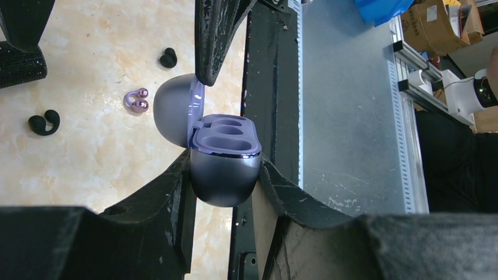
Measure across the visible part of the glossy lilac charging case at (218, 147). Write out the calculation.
Actual span ~ 5.4 cm
Endpoints: (177, 77), (247, 197)
Span in the image = sqrt((247 - 177)**2 + (197 - 77)**2) = 139 px
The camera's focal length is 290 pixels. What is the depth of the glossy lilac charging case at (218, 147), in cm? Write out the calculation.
Distance from the camera = focal length * actual span / span in the image = 290 * 5.4 / 139 = 11.3 cm
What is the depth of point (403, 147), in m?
0.69
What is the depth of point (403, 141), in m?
0.70
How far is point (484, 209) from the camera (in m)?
0.83
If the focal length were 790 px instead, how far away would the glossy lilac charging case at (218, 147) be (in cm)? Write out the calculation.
Distance from the camera = focal length * actual span / span in the image = 790 * 5.4 / 139 = 30.7 cm
